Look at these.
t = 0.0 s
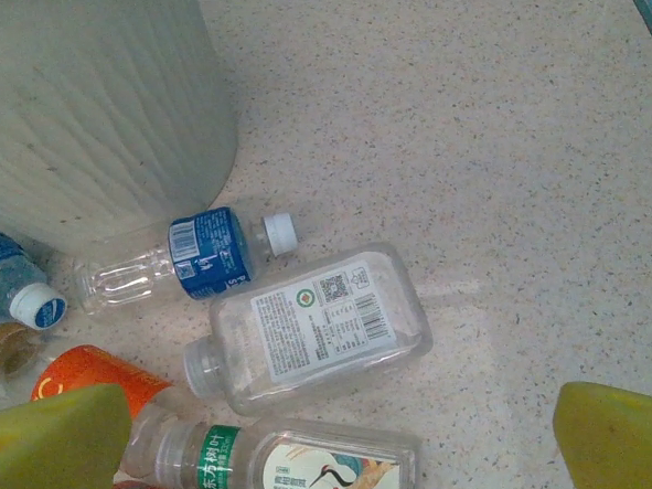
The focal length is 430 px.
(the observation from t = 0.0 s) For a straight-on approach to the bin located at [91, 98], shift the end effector 5 inches left and 2 inches up.
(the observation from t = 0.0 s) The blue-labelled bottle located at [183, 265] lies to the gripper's left.
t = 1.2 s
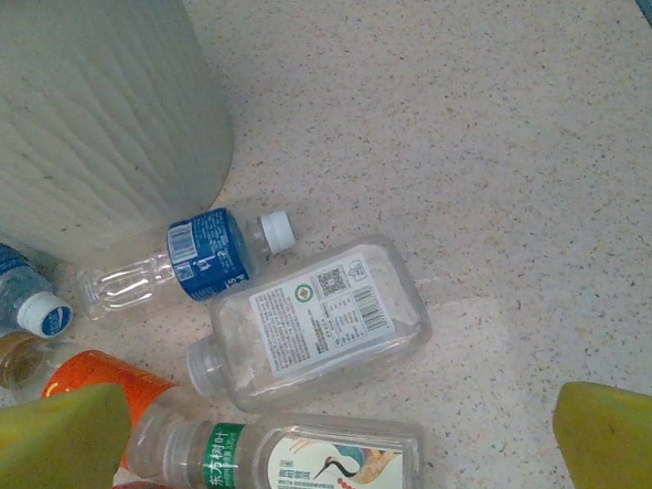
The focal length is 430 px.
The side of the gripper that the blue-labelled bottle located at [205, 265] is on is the left.
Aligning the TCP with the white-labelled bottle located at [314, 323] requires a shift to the left.
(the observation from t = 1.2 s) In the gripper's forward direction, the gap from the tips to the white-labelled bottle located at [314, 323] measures 7 inches.
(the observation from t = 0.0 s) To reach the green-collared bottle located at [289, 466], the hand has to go left.
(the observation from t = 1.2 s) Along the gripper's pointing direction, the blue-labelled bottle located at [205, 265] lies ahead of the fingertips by 8 inches.
